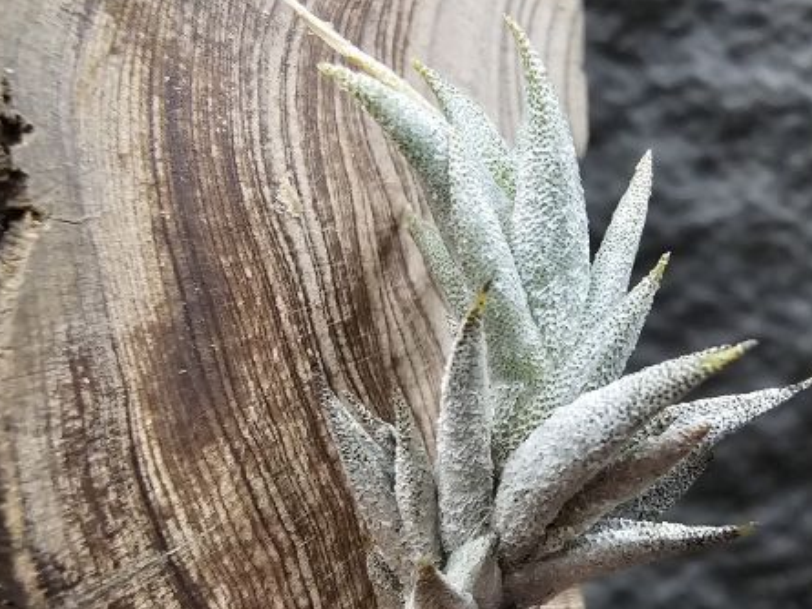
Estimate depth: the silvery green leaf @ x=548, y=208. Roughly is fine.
About 5 in.
